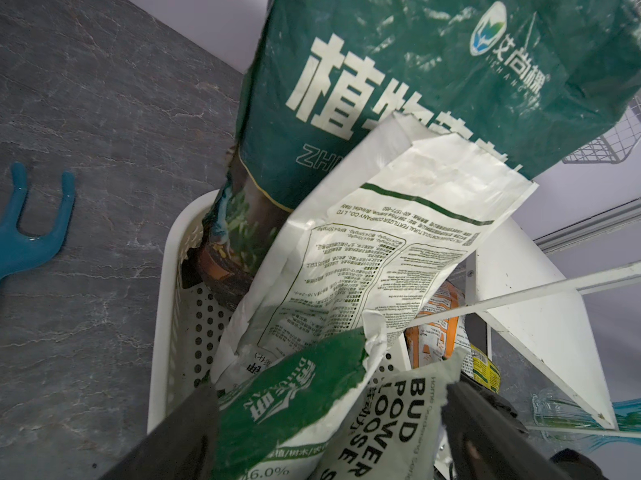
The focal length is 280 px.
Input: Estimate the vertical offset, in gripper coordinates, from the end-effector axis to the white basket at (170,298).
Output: down 3.9 centimetres
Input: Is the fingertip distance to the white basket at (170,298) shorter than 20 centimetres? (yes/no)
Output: yes
